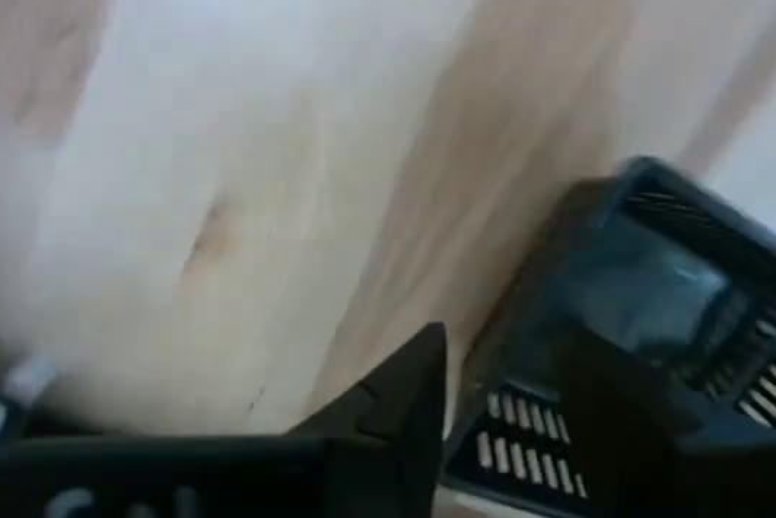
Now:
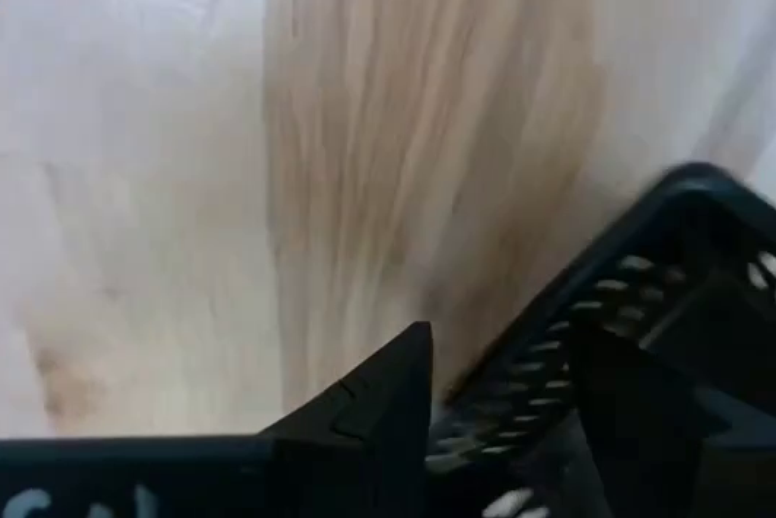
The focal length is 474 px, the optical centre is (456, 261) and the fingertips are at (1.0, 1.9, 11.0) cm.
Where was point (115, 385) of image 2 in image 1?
[250, 242]
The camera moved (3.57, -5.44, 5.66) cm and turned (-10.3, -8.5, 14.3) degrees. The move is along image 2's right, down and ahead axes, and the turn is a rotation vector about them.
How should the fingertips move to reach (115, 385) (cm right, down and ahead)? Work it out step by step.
Same point in image 1: (250, 242)
Lens distortion: small
Corrected for the turn = (250, 242) rotated by (10.3, 8.5, -14.3) degrees = (318, 201)
Disparity in x = 318 - 115 = 203 px
Pixels from centre = 318 - 456 = -138 px
Depth = (focal length * move right - pixels from centre * move ahead) / disparity = (474 * 3.57 - (-138) * 5.66) / 203 = (1692.18 - (-781.08)) / 203 = 2473.26 / 203 = 12.2 cm
Right of the camera = (x - centre x) * depth / focal length = (115 - 456) * 12.2 / 474 = -8.8 cm
Down from the camera = (y - centre y) * depth / focal length = (385 - 261) * 12.2 / 474 = 3.2 cm
From the fingertips = (right, down, depth) - fingertips = (-8.8, 3.2, 12.2) - (1.0, 1.9, 11.0) = (-9.8, 1.3, 1.2) cm
Between the fingers? no
